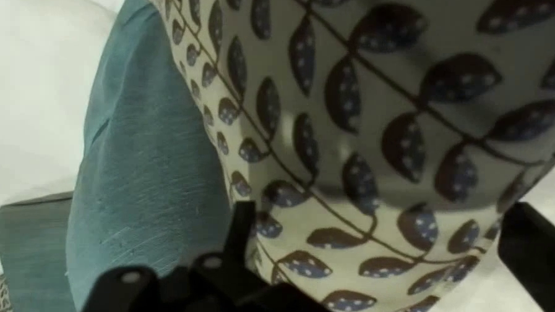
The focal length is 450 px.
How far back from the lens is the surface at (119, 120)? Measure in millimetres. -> Approx. 378 millimetres
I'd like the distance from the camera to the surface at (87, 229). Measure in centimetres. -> Approx. 36.9 centimetres
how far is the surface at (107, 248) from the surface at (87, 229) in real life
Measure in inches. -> Approx. 1.5 inches
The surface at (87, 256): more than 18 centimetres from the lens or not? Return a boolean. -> True
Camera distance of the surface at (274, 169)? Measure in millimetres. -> Approx. 147 millimetres
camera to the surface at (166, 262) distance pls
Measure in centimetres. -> Approx. 30.7 centimetres
